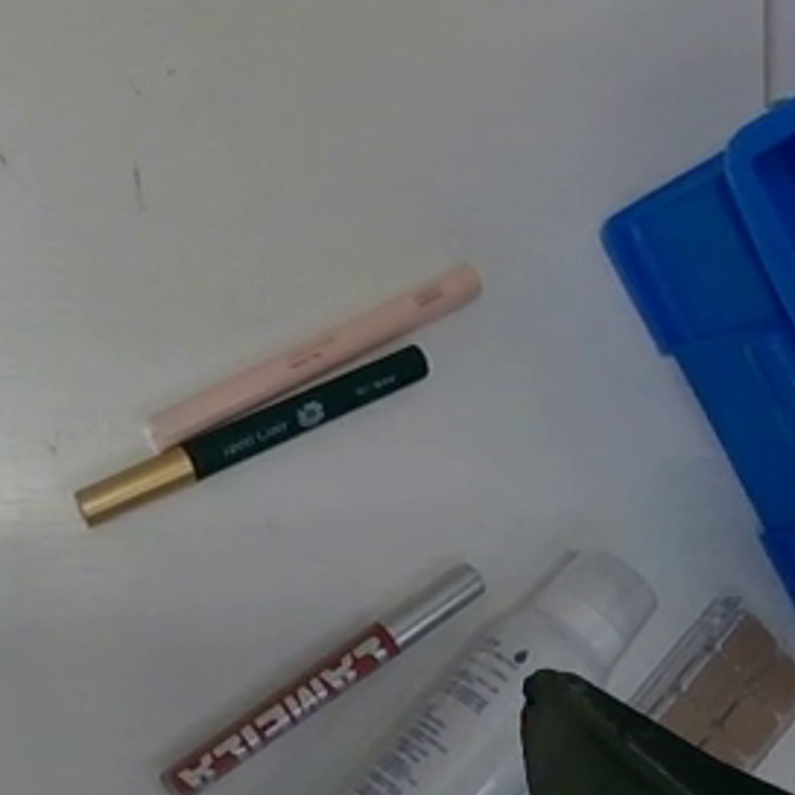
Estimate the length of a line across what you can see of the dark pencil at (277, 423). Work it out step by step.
True span ≈ 13.0 cm
Opposite edges: (81, 508), (425, 360)
Span in the image = √((425 − 81)² + (508 − 360)²) = 374 px
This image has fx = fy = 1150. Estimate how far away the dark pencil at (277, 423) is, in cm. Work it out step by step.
Distance = focal length × true span / span in the image = 1150 × 13.0 / 374 = 40.0 cm
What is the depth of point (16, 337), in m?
0.381
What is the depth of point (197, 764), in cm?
38.3
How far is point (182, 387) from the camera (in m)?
0.393
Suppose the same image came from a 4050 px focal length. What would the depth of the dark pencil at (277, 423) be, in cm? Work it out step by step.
Distance = focal length × true span / span in the image = 4050 × 13.0 / 374 = 140.8 cm
